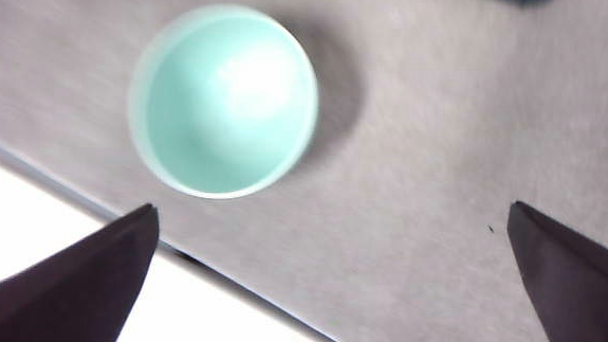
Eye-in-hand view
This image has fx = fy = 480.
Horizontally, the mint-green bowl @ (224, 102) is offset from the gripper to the left.
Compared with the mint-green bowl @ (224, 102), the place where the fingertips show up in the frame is lower.
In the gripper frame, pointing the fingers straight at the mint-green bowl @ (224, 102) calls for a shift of 7.9 cm to the left and 5.2 cm down.
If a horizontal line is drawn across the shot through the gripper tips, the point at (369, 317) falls below it.
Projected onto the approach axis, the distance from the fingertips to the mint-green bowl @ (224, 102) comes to 21.9 cm.
